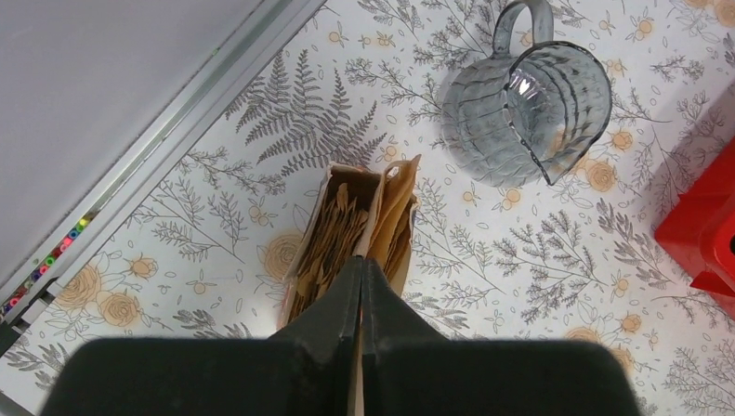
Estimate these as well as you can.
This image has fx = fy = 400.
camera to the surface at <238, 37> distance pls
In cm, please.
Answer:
About 34 cm
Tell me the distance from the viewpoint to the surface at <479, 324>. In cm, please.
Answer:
About 35 cm
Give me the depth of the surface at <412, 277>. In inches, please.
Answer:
About 14 in
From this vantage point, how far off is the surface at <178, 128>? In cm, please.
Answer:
About 34 cm
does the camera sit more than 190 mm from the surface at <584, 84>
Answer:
Yep
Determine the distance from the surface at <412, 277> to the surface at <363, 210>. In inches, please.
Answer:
About 6 in
